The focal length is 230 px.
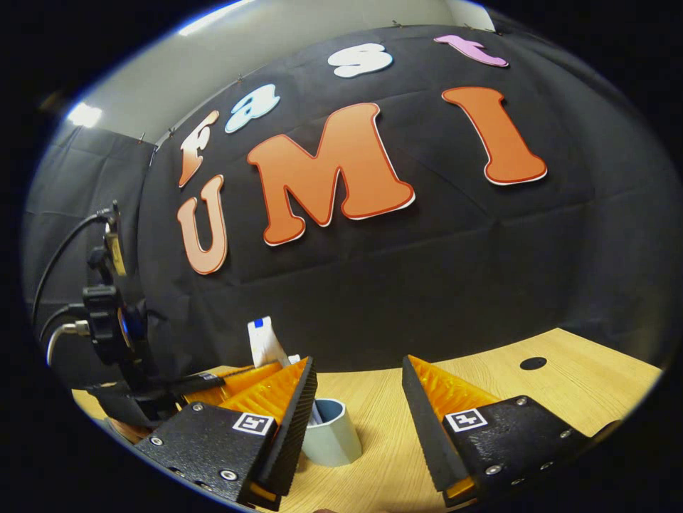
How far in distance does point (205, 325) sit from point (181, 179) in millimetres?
628

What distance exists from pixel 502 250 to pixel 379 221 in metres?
0.245

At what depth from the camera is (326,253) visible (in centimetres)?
47.3

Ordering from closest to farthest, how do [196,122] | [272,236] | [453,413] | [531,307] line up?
[453,413]
[531,307]
[272,236]
[196,122]

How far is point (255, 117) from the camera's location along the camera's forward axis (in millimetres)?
522

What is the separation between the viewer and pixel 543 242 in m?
0.306

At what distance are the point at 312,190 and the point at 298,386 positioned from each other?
16.96 inches

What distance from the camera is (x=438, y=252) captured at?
0.393 m

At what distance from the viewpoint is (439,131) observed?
1.177 ft

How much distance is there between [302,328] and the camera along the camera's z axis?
0.521 metres

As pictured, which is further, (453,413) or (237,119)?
(237,119)

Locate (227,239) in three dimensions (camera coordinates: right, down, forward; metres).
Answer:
(-0.317, -0.054, 0.578)

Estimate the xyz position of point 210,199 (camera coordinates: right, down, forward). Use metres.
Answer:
(-0.401, -0.197, 0.595)

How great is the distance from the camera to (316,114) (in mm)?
448

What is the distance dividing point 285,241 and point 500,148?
508mm

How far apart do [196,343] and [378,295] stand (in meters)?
0.732

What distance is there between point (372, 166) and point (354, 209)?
0.105 metres

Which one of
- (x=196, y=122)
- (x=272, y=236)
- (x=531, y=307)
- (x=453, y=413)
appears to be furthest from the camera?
(x=196, y=122)

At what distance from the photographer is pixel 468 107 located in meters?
0.321

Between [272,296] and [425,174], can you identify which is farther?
[272,296]

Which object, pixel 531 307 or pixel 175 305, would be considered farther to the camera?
pixel 175 305

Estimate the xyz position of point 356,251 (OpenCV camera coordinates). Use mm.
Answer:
(30, -12, 449)

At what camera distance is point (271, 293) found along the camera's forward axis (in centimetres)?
54.1
